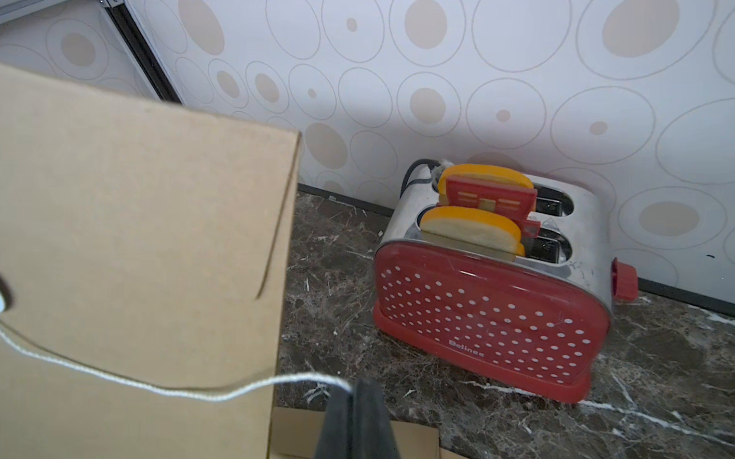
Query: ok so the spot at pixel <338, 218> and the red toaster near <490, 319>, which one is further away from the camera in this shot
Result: The spot at pixel <338, 218> is farther.
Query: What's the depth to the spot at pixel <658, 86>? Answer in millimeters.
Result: It's about 353 millimeters away.
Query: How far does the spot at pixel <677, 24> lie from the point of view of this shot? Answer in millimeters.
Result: 313 millimeters from the camera.
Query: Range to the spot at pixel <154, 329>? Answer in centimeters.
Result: It's 10.6 centimeters away.
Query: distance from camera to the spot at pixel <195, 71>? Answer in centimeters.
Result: It's roughly 69.4 centimeters from the lens.
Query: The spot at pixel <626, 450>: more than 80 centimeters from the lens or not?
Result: No.
